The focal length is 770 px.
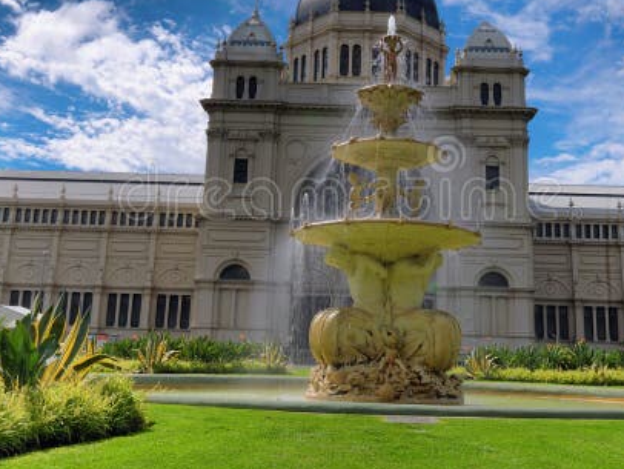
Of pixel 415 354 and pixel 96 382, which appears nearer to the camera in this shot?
pixel 96 382

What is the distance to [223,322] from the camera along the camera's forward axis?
161 ft

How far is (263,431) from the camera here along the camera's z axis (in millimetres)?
9991

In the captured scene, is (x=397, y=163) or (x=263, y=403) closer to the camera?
(x=263, y=403)

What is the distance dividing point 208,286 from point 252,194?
6.57 metres

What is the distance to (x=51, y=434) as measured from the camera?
962 centimetres

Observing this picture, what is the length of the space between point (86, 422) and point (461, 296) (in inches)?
1566

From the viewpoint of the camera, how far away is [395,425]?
10.7 meters

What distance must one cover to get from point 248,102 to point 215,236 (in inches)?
361

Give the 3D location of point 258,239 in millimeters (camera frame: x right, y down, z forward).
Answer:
(-3344, 231, 49483)

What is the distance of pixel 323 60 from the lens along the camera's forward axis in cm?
5640

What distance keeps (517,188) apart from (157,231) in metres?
27.5

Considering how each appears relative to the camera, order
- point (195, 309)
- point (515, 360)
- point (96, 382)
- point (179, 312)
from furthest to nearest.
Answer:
point (179, 312) → point (195, 309) → point (515, 360) → point (96, 382)

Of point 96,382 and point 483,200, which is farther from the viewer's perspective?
point 483,200

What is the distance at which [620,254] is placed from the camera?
5874 centimetres

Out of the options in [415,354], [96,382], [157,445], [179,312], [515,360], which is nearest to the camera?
[157,445]

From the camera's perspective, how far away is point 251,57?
51.9 meters

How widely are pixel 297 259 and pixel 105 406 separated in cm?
4010

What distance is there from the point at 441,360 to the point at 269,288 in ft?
111

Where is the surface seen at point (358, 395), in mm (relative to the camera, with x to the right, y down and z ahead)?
(902, 3025, 14757)

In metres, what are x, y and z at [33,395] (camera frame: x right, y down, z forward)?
(-3.48, 2.00, 9.98)

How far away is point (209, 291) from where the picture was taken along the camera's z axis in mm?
49066

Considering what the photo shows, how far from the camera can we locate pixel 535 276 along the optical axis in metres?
58.8
